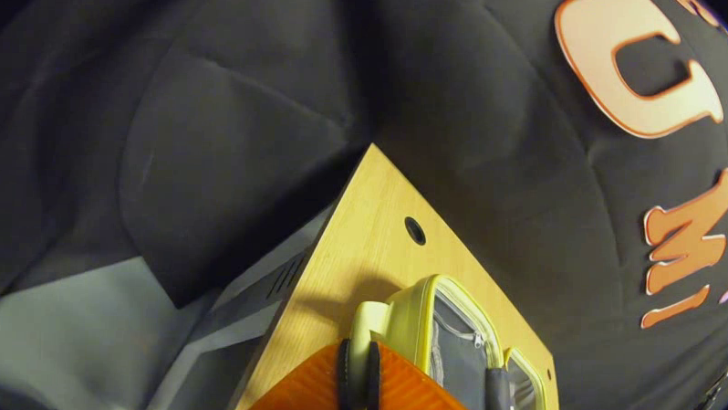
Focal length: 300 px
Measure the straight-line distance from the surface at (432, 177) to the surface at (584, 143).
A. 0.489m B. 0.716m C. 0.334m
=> C.
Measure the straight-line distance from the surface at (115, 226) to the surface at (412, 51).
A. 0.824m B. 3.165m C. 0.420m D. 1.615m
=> A.
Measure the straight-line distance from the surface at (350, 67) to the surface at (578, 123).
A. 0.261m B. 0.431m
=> B.
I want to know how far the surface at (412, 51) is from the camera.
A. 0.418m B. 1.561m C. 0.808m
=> A.
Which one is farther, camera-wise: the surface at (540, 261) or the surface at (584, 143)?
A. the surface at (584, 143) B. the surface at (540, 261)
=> B.
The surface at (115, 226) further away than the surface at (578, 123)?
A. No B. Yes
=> B.
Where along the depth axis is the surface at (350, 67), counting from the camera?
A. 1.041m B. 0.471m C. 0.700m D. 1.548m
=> B.
